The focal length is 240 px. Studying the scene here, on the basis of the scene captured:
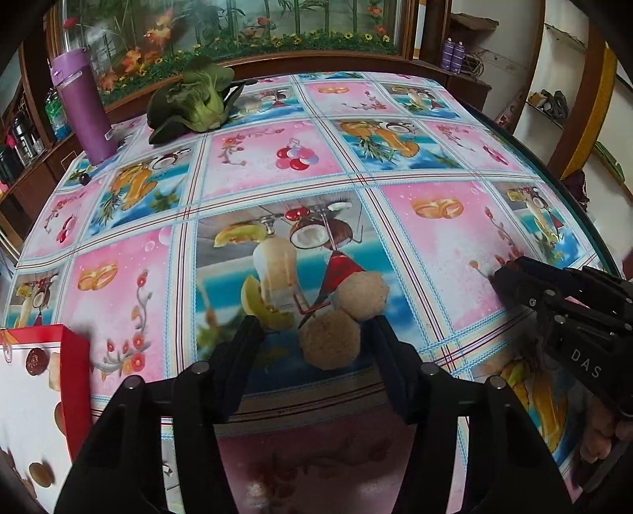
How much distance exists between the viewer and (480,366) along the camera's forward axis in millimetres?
107

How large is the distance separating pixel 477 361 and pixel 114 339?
0.226m

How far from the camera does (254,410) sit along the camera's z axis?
0.099m

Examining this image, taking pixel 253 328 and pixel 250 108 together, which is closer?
pixel 253 328

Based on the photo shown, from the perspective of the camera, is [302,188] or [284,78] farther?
[284,78]

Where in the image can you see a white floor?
(610,221)

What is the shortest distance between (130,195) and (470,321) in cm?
31.3

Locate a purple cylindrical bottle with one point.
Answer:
(85, 106)

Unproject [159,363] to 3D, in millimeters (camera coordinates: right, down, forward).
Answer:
(-87, 58, 108)

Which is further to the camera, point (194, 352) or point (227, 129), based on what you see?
point (227, 129)

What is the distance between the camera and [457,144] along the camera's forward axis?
0.836 feet

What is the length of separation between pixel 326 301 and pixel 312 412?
0.199 feet

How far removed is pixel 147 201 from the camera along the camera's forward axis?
18.5cm

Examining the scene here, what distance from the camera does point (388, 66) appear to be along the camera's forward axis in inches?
36.07

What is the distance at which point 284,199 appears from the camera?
17.9 cm

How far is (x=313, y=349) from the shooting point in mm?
104

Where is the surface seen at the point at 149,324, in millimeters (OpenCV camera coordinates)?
(-101, 39, 122)

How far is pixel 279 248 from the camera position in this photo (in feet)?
0.504

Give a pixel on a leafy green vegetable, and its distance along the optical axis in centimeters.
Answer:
(194, 102), 21.7 centimeters

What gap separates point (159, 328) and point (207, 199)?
0.110 m

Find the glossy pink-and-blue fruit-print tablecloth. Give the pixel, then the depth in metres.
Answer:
(427, 245), 0.156 metres
